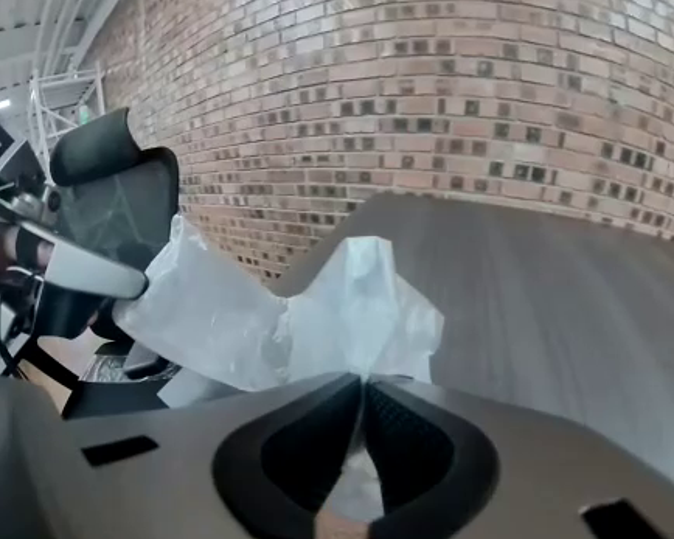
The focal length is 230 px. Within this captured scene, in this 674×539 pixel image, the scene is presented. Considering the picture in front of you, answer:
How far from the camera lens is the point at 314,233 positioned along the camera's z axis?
3.376 feet

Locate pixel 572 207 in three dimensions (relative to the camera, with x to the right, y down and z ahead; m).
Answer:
(0.747, -0.191, 0.517)

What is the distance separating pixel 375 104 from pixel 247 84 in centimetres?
56.7

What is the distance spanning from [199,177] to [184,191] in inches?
9.04

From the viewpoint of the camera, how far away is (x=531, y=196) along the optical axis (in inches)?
22.43

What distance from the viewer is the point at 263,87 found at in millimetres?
768

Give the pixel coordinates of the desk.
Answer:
(594, 314)

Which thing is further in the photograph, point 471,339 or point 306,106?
point 306,106

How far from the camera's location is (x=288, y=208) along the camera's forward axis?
102.1 cm

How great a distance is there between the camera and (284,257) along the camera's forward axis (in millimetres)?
1190

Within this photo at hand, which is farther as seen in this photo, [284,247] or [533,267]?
[284,247]

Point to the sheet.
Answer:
(345, 306)

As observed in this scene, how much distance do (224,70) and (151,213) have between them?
749mm

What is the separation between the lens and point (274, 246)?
1183 mm

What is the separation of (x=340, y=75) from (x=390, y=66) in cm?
17.2

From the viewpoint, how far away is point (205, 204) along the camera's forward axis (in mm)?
1268

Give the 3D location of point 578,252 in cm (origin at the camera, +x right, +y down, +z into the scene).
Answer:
(52.9, -3.0, 36.0)

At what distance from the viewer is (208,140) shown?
1.023m

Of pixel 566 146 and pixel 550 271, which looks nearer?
pixel 550 271
